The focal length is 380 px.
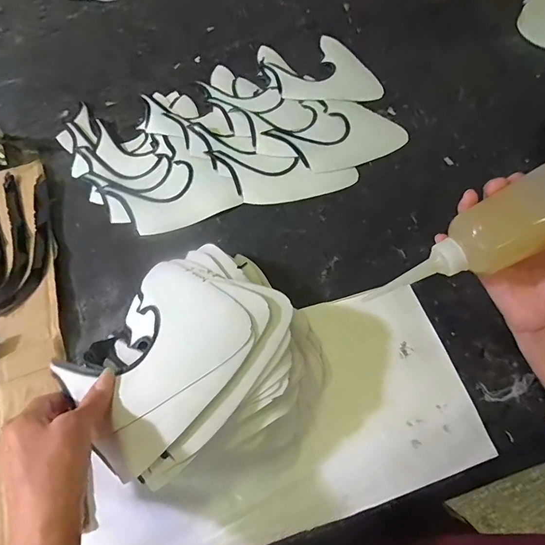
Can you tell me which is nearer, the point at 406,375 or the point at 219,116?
the point at 406,375

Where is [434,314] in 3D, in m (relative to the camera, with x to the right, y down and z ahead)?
(0.188, 0.049, 0.443)

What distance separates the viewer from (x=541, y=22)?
763mm

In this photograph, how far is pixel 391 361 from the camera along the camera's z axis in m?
0.42

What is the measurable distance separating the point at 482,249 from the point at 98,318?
41.0 cm

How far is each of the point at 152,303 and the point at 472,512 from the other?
109.3 centimetres

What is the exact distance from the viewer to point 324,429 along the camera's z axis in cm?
39.2

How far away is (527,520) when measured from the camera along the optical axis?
0.97 m

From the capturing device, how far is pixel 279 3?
78.9cm

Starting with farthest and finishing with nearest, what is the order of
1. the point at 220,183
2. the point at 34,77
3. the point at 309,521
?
the point at 34,77, the point at 220,183, the point at 309,521

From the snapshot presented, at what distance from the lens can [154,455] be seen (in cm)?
30.9

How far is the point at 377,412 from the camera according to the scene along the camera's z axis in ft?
1.31

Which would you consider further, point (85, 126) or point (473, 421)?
point (85, 126)

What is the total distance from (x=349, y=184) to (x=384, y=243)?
110 millimetres

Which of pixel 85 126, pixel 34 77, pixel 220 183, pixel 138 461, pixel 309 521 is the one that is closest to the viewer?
pixel 138 461

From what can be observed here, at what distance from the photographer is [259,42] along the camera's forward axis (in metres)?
0.74

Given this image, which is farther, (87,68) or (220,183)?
(87,68)

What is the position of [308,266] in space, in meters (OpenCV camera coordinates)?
(0.046, -0.008, 0.479)

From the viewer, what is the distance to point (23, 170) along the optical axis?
57.1cm

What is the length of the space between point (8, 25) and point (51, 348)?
76.4 centimetres

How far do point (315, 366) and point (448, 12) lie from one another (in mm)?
855

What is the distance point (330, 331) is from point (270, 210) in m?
0.19

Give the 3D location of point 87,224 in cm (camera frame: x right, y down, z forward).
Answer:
(-25.2, -6.5, 52.6)
